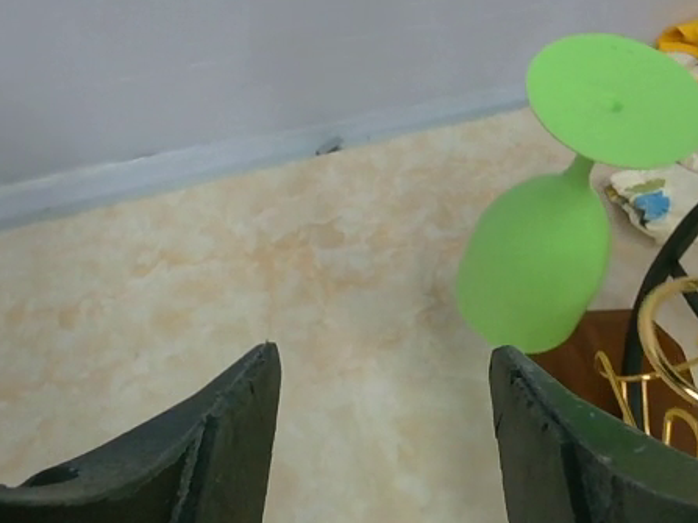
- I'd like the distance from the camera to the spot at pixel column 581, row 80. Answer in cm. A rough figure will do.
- 25 centimetres
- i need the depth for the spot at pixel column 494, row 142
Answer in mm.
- 559 millimetres
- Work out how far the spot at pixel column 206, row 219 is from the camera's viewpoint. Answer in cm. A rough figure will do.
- 50 centimetres
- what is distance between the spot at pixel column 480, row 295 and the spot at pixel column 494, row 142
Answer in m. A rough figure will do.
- 0.26 metres
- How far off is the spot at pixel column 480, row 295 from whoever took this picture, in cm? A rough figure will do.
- 34 centimetres
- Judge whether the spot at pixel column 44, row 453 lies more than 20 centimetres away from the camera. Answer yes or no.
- yes
